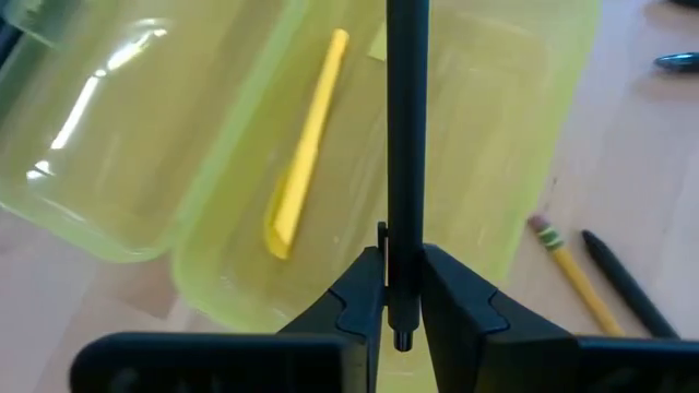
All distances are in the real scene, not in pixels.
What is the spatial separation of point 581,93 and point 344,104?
0.147m

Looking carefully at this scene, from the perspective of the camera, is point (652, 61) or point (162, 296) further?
point (652, 61)

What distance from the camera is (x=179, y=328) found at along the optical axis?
19.1cm

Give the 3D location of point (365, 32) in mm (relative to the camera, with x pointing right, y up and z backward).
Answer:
(8, 105, -220)

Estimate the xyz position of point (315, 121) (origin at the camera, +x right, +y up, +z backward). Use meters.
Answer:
(-0.022, 0.046, -0.207)

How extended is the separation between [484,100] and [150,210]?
207 mm

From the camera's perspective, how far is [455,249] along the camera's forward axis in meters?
0.199

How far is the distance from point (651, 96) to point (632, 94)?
0.45 inches

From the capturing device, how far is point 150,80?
214mm

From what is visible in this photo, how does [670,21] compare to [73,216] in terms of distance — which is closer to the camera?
[73,216]

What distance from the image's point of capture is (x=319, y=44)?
0.217 m

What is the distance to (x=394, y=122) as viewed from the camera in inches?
3.27

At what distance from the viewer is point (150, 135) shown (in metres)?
0.208

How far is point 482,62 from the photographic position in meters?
0.219

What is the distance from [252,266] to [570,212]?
0.184m

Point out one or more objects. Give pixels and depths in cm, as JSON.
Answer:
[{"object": "black pen", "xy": [628, 286], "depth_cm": 19.3}, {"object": "eraser", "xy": [538, 223], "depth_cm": 20.3}]

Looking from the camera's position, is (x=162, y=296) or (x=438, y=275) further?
(x=162, y=296)

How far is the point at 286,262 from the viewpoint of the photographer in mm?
195
